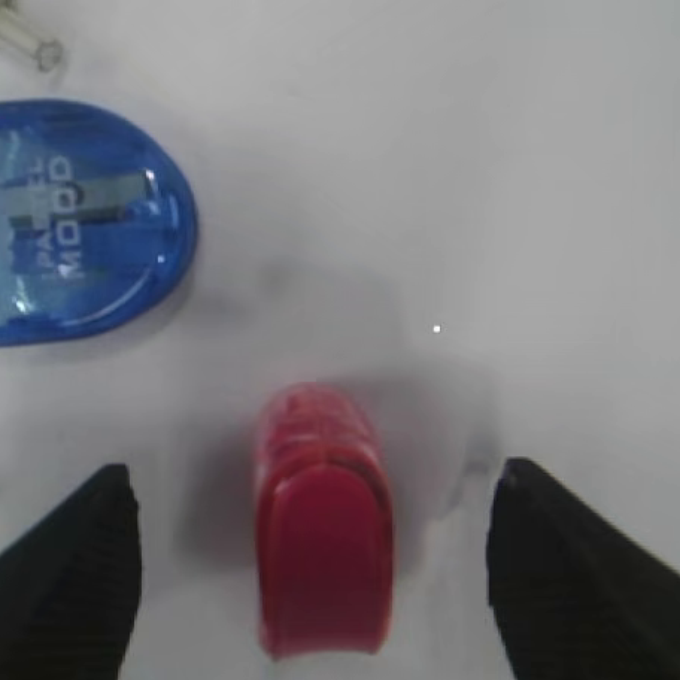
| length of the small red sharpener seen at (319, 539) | 4.3 cm |
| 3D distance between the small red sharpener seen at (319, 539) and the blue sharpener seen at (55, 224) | 6.0 cm |
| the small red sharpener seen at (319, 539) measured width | 1.9 cm |
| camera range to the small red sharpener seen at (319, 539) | 9.9 cm |
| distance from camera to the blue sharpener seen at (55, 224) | 11.0 cm |
